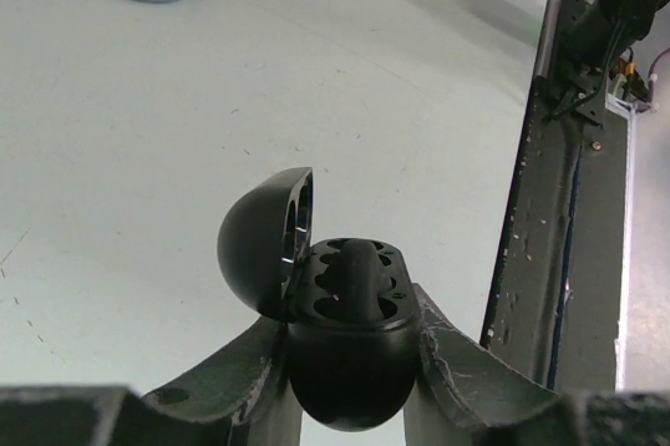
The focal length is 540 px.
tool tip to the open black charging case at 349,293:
4.8 cm
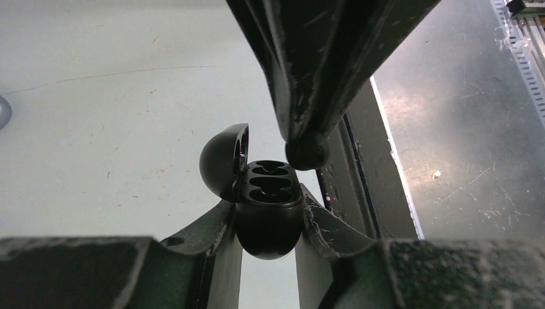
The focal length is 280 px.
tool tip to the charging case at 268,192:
4.4 cm
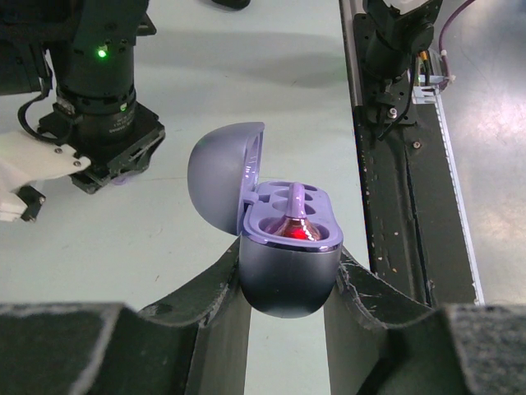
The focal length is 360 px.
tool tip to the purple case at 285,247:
6.6 cm
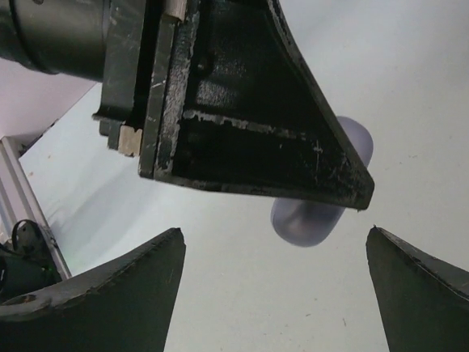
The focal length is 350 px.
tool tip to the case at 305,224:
1.4 cm
